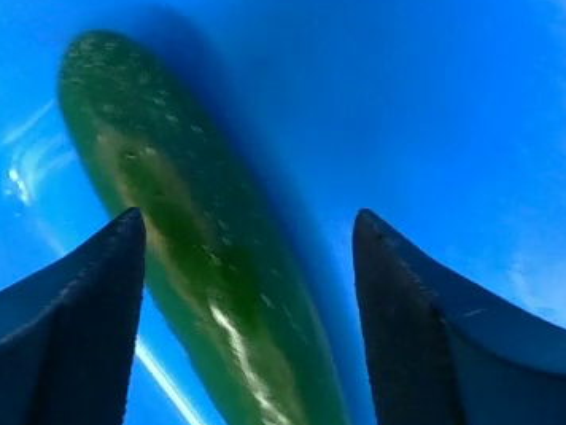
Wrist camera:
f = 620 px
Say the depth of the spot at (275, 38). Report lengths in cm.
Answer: 17.9 centimetres.
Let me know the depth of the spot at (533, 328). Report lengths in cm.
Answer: 9.0 centimetres.
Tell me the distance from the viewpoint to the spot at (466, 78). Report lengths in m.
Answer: 0.165 metres.
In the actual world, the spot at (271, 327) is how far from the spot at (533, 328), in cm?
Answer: 9.9 centimetres.
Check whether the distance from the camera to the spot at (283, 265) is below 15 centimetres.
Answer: No.
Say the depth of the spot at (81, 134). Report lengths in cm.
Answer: 17.9 centimetres.
